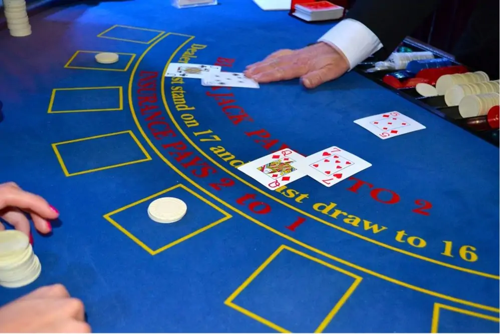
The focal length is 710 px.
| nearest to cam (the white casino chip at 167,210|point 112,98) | The white casino chip at 167,210. |
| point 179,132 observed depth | 841 mm. |
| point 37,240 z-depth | 678 mm. |
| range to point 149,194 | 737 mm. |
